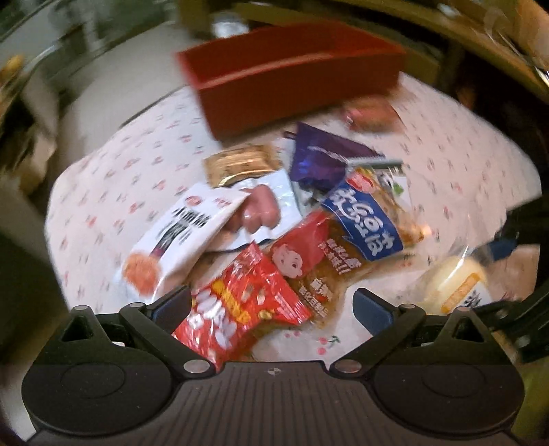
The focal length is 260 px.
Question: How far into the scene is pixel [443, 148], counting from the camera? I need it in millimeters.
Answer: 270 mm

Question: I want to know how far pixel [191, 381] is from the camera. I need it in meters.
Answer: 0.054 m

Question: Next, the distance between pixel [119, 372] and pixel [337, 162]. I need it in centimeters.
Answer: 22.3 cm

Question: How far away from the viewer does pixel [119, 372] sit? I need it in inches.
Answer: 2.0 in

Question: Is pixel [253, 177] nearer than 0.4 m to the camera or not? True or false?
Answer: true

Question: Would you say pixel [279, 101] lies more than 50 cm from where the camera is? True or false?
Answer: false

